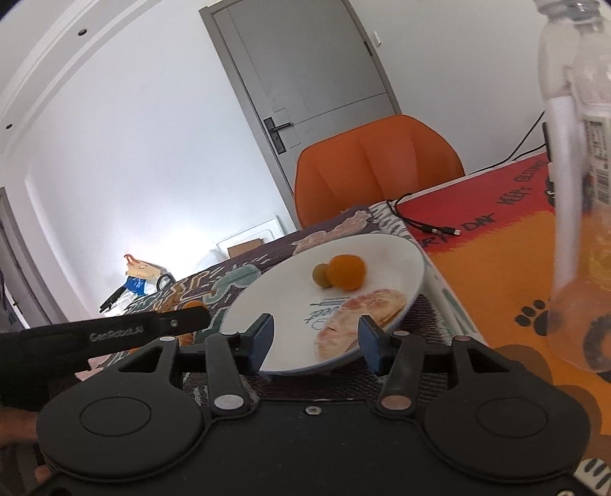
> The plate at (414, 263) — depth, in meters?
0.24
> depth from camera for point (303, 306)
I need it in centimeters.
31
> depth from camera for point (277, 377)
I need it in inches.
9
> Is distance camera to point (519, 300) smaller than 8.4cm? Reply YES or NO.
NO
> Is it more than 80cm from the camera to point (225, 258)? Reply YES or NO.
YES
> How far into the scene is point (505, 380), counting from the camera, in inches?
2
